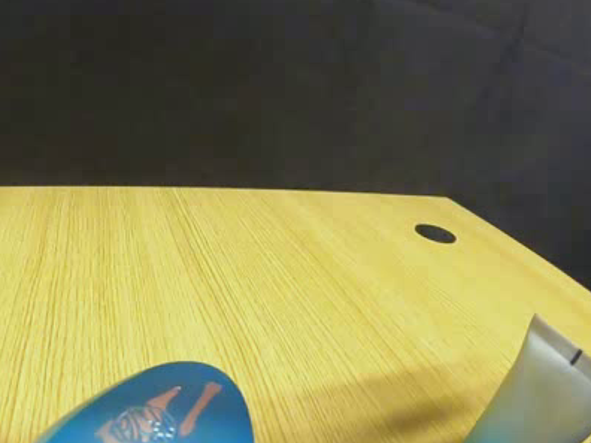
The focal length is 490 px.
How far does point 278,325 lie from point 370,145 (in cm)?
36.5

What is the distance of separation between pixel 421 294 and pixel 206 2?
0.391m

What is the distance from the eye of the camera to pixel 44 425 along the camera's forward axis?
0.205m

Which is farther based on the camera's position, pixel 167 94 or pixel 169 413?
pixel 167 94

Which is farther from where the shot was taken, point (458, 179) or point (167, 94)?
point (458, 179)

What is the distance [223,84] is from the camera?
50.7 centimetres

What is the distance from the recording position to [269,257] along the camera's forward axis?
0.444 metres

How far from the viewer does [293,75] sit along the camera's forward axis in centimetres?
53.5

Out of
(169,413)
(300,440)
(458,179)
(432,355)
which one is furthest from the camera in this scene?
(458,179)

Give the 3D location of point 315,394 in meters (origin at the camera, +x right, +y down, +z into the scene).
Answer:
(0.018, 0.120, 0.282)

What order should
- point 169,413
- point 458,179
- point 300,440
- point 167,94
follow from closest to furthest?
point 169,413 < point 300,440 < point 167,94 < point 458,179

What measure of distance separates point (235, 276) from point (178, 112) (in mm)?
232

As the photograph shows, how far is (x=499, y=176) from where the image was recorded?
758 mm

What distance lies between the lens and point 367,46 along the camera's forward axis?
0.552 m

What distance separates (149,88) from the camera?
1.588 ft

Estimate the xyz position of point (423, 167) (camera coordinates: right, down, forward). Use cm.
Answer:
(19.1, -8.8, 68.3)

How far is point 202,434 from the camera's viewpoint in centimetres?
8.9

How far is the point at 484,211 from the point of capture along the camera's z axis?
0.781 m

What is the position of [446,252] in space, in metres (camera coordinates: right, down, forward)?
(0.180, 0.038, 0.541)

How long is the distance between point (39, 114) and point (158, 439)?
1.590 ft

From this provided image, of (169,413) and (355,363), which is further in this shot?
(355,363)

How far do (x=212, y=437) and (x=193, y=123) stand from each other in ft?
1.559

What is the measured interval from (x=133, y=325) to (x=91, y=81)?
12.56 inches
